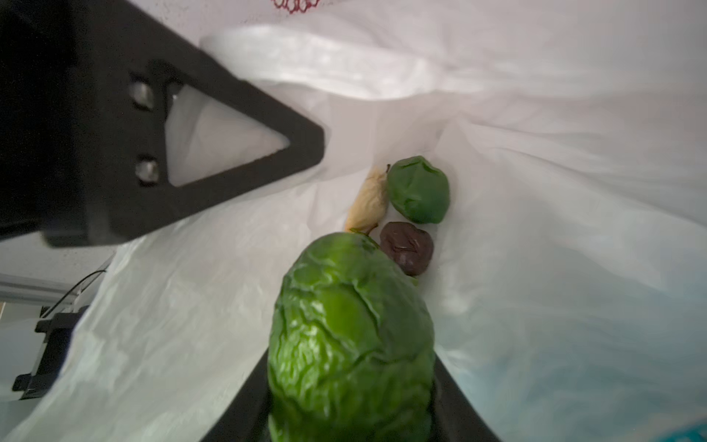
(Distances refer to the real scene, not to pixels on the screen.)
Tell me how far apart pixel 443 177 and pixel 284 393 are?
0.248 m

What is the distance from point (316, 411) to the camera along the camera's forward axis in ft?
0.207

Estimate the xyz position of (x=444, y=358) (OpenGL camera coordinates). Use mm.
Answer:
(82, -113, -214)

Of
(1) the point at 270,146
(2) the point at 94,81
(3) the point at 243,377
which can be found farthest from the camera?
(3) the point at 243,377

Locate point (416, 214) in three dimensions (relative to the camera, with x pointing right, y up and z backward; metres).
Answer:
(0.072, 0.003, -0.270)

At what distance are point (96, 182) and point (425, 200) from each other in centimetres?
24.7

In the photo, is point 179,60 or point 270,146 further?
point 270,146

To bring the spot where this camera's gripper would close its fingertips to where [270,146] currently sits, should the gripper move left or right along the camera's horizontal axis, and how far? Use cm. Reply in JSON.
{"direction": "left", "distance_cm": 3.1}

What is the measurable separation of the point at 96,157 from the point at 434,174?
25.9cm

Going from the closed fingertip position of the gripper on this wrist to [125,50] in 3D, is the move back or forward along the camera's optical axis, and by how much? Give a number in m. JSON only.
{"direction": "back", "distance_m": 0.034}

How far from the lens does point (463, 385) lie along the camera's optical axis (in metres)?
0.195

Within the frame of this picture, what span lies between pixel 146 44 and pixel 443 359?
0.256m

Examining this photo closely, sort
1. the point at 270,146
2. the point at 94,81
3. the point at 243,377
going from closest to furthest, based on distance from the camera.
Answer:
the point at 94,81 < the point at 270,146 < the point at 243,377

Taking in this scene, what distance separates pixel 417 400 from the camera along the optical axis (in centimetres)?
6.9

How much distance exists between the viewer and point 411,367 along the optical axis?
6.9cm

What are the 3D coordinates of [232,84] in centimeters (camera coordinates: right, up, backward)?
(-4.0, 4.2, -8.4)

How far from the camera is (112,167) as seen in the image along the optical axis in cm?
6.4

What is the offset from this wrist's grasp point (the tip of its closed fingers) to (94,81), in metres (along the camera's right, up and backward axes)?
(-0.060, 0.080, 0.038)

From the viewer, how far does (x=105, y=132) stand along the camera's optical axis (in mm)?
62

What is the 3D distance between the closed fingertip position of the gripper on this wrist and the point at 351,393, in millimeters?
34

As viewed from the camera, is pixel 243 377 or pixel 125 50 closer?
pixel 125 50

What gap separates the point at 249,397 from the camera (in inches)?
2.67

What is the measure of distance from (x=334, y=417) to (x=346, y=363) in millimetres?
12

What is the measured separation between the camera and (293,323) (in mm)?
69

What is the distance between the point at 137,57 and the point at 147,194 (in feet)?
0.108

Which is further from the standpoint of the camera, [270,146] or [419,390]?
[270,146]

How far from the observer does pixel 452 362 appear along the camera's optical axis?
0.687ft
